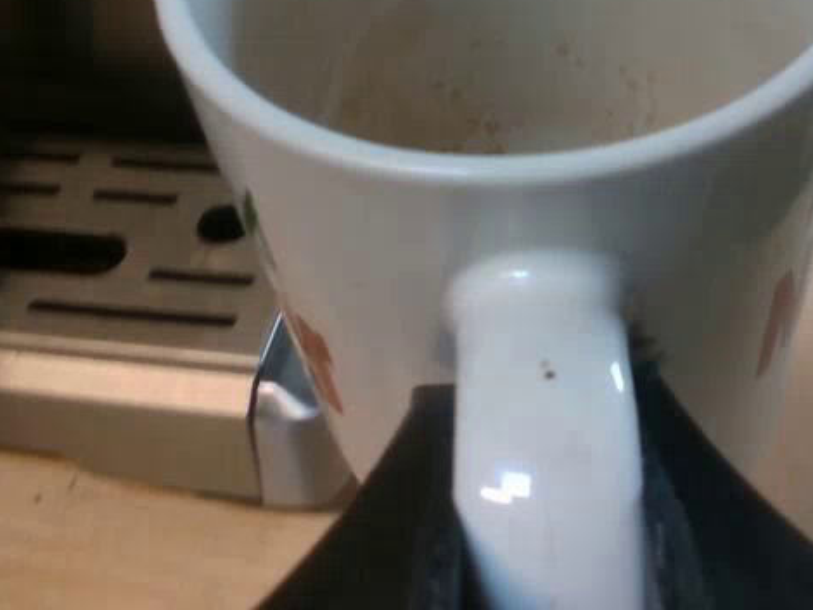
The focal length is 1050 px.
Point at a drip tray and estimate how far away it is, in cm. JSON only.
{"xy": [94, 247], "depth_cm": 34.9}
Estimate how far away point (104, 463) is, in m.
0.335
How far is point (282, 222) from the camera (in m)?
0.116
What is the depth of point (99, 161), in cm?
37.2
